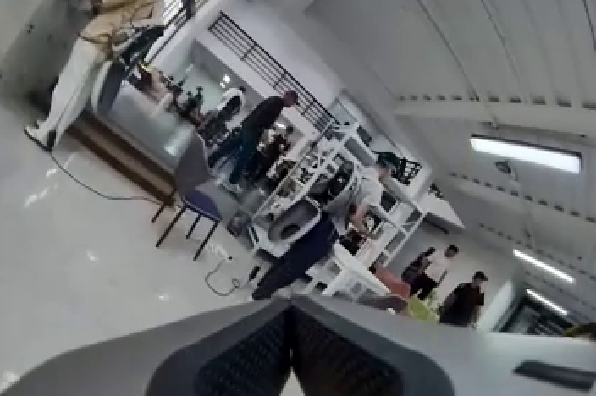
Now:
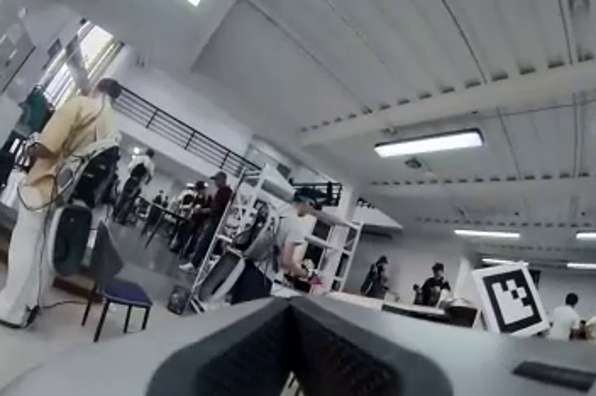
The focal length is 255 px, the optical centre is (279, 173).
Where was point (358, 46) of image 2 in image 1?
[485, 29]
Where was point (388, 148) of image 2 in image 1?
[484, 142]
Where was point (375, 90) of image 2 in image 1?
[489, 79]
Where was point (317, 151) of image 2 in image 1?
[407, 124]
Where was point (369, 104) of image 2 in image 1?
[479, 91]
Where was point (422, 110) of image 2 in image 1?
[530, 116]
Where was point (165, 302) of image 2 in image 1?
[226, 222]
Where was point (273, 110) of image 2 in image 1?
[376, 71]
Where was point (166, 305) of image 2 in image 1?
[227, 225]
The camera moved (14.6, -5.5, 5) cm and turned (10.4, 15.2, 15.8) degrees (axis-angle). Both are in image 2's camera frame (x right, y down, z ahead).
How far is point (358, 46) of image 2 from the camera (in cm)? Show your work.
Same point in image 1: (485, 29)
Lens distortion: too large to triangulate
Depth by eye: about 202.8 cm
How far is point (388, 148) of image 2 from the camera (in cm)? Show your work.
Same point in image 1: (484, 142)
Lens distortion: too large to triangulate
Depth by eye: about 265.5 cm
